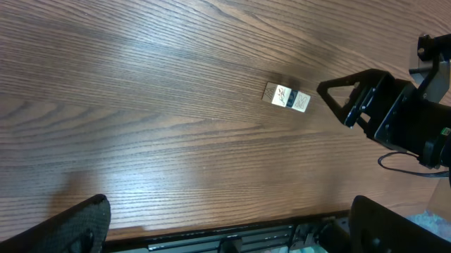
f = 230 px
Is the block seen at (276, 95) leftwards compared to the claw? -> No.
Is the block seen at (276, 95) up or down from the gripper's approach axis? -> Down.
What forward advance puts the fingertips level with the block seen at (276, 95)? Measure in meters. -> Approx. 0.267 m.
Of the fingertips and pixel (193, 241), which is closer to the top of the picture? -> The fingertips.
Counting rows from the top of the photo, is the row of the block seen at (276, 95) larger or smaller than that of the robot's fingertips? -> Smaller.
